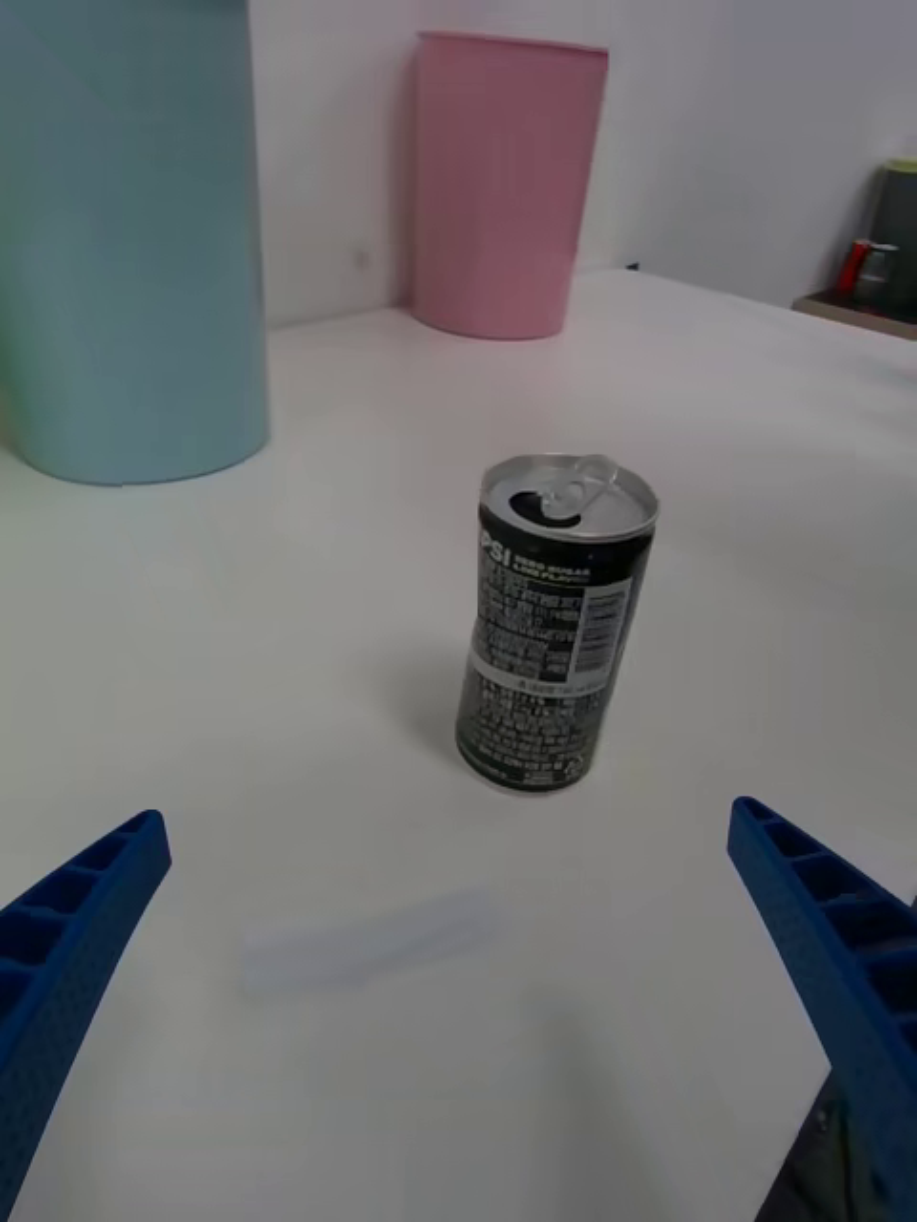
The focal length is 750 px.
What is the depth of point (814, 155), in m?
1.213
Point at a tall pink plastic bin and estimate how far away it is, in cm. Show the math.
Pixel: (505, 155)
Endpoints: (416, 180), (584, 196)
Apparent span = sqrt((584 - 416)**2 + (196 - 180)**2) = 169 px
Actual span ~ 14.6 cm
Distance from the camera = focal length * actual span / apparent span = 750 * 14.6 / 169 = 64.8 cm
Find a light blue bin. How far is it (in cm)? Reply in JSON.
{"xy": [132, 308], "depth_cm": 36.4}
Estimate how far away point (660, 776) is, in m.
0.265
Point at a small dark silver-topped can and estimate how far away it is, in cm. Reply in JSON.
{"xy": [562, 569], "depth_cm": 20.3}
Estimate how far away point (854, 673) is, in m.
0.318
